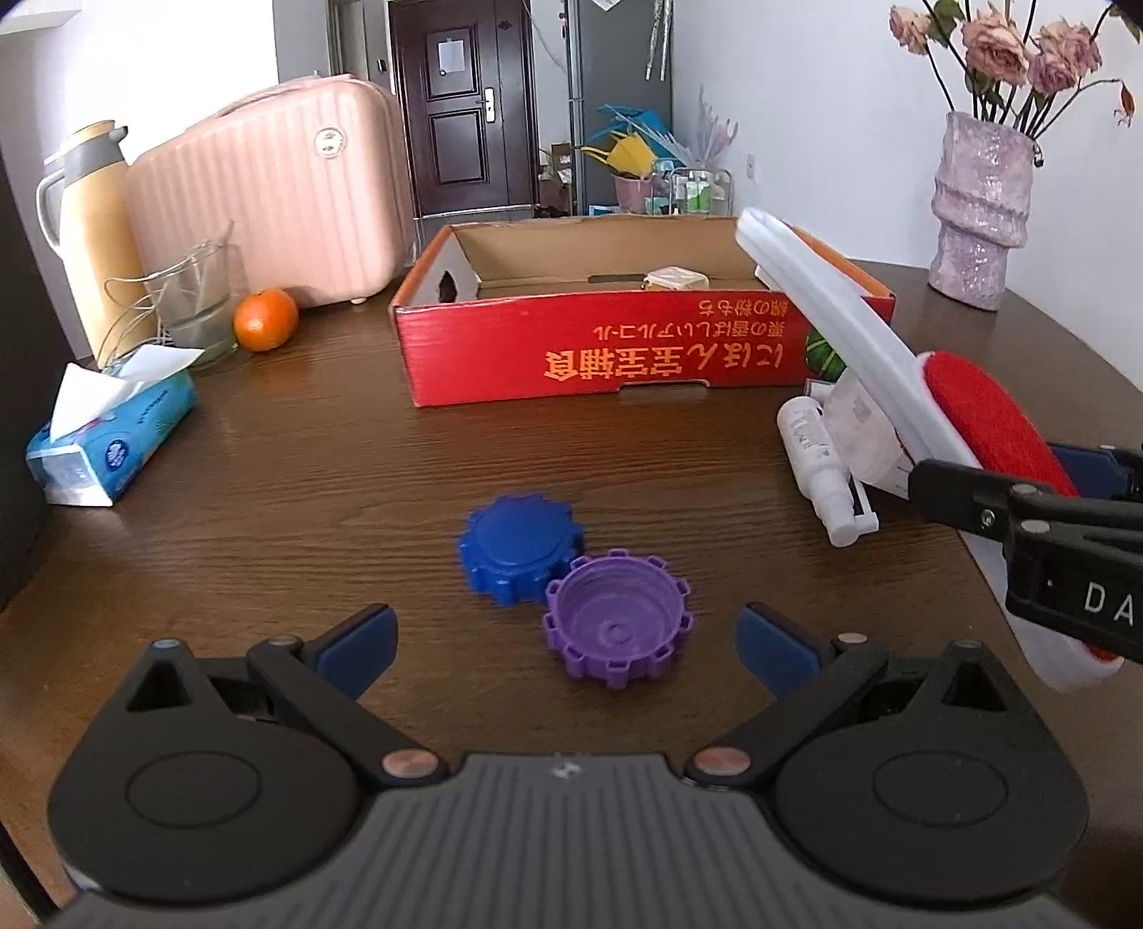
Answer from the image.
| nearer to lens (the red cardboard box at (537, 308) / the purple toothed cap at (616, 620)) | the purple toothed cap |
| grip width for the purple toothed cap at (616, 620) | 5 centimetres |
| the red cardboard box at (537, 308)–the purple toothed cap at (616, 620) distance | 18 centimetres |
